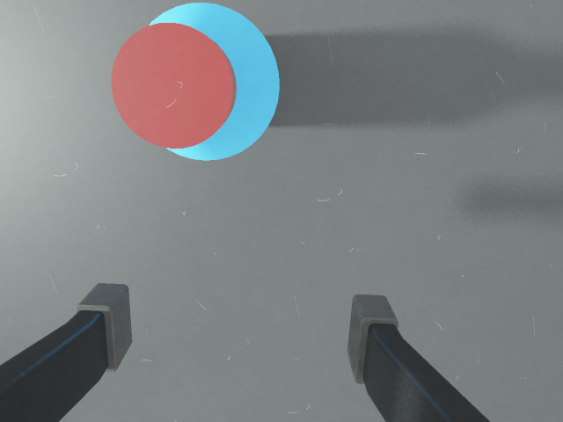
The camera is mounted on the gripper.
The bottle seen at (196,82) sits 4.1 in from the camera.
Point (208,373) appears at a camera distance of 13.3 in.
Point (59,211) has a depth from the camera of 11.6 in.
The z-distance from the camera to point (25,316) is 12.6 in.
The scene depth at point (481,206) is 11.9 in.
Along the optical axis, point (501,329) is offset behind point (58,133) by 2.1 in.
